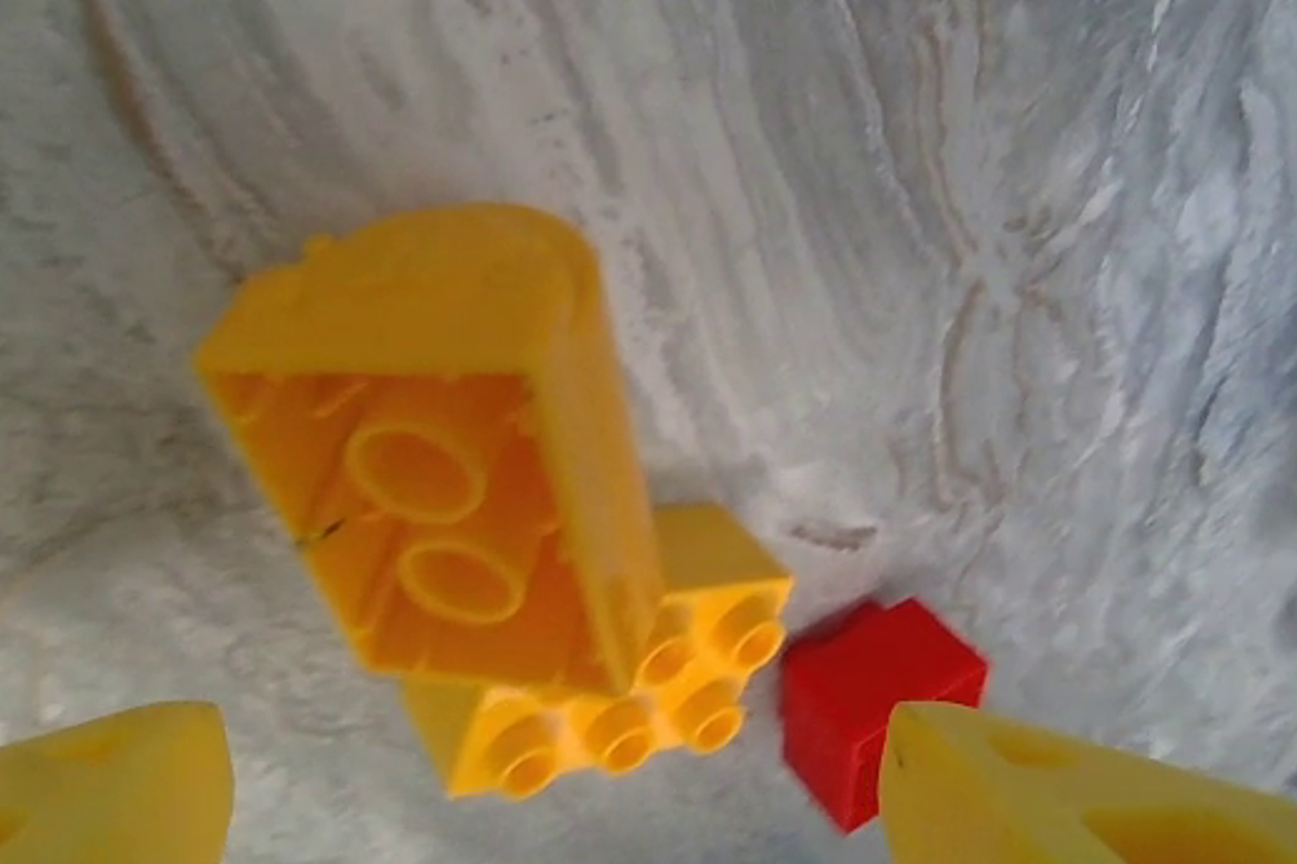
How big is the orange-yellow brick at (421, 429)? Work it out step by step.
Real span: about 5.0 cm
Endpoints: (377, 225), (475, 680)
Span in the image = sqrt((475 - 377)^2 + (680 - 225)^2) = 465 px
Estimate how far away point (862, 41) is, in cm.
12.1
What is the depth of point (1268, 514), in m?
0.276
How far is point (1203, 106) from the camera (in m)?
0.162
